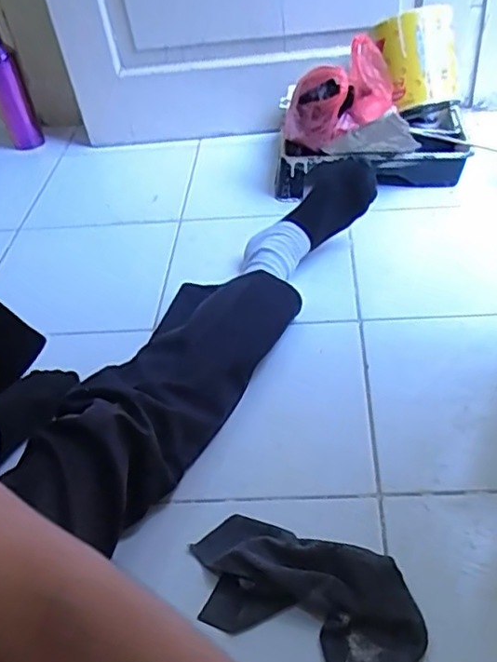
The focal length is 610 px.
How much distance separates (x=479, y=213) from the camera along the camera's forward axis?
104.7cm

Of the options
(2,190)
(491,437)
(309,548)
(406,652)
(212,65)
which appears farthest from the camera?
(2,190)

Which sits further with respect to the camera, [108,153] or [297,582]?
[108,153]

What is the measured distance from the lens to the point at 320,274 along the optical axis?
97.2 centimetres

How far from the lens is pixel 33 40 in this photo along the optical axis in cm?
133.8

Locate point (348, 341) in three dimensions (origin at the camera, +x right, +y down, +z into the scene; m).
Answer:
(0.140, 0.015, 0.840)

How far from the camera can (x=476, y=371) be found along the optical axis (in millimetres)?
767

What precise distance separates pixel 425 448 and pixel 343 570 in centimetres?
19.7

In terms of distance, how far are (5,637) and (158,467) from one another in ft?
1.155

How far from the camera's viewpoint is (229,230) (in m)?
1.075

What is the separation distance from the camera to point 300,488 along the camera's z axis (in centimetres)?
66.3

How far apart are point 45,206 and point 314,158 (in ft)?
2.180

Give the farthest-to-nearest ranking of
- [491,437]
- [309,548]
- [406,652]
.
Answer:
[491,437], [309,548], [406,652]

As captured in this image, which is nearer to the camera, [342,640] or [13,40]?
[342,640]

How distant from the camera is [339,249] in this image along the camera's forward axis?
100.0 centimetres

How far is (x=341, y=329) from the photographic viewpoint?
859mm

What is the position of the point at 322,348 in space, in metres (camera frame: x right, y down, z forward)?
(0.102, 0.025, 0.828)

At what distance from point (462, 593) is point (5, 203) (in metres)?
1.267

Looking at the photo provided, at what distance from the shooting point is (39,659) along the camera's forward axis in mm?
282

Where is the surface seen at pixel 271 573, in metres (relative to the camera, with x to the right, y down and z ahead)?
(0.022, 0.231, 0.560)

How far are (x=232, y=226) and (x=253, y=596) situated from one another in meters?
0.677

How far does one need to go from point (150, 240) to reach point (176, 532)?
0.639m
